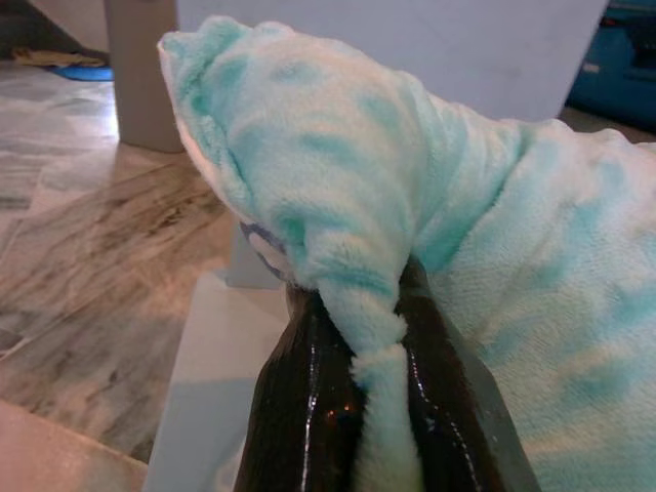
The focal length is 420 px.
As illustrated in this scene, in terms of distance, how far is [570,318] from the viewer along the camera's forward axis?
88 mm

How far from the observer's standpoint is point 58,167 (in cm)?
116.3

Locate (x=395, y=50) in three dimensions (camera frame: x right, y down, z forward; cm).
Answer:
(5.3, -16.6, 34.4)

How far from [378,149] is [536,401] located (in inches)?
2.31

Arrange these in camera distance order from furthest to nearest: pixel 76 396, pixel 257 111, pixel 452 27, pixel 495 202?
1. pixel 76 396
2. pixel 452 27
3. pixel 495 202
4. pixel 257 111

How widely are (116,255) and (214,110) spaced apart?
2.944 ft

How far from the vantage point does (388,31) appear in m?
0.338

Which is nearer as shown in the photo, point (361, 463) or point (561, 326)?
point (361, 463)

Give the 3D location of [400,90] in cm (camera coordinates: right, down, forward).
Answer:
(1.5, -3.5, 9.2)

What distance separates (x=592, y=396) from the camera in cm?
8.0

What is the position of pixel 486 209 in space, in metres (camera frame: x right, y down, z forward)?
(0.039, -0.010, 0.103)

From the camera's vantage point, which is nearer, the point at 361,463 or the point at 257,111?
the point at 361,463

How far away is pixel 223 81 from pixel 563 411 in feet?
0.327

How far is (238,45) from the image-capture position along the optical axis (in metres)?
0.102

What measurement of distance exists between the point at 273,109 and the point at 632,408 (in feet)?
0.291

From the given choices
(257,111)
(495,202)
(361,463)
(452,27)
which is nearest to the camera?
(361,463)

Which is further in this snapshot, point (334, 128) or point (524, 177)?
point (524, 177)

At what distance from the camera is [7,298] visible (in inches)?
28.67

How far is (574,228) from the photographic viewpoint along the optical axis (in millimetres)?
97

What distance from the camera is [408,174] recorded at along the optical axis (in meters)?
0.084

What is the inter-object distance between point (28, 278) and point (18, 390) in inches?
10.89

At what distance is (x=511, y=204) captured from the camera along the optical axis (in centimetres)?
10.1

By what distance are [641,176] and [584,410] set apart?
65 mm
